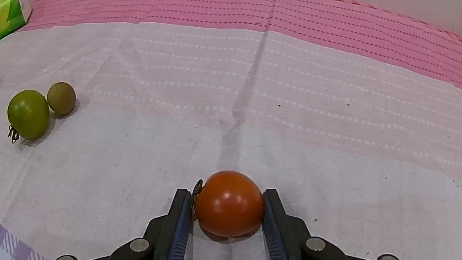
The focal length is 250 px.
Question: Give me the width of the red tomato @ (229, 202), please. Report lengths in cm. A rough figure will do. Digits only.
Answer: 3

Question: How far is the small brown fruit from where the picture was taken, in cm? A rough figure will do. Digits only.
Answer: 16

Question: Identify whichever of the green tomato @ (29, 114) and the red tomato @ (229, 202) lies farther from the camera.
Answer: green tomato

